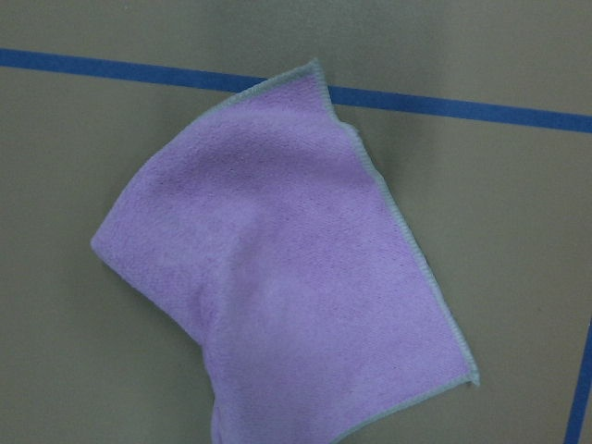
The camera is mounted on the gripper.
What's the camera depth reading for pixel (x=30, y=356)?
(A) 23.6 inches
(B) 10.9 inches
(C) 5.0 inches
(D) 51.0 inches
B
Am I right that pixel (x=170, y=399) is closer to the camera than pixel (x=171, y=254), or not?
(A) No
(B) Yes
A
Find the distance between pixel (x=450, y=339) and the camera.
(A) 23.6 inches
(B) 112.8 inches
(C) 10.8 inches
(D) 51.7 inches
C
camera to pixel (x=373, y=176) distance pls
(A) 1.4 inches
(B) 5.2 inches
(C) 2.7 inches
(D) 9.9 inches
D
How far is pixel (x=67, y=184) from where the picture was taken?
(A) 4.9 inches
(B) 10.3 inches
B
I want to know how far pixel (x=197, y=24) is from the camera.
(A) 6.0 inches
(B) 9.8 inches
B
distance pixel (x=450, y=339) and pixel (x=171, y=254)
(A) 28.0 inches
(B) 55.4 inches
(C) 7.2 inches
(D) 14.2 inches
C
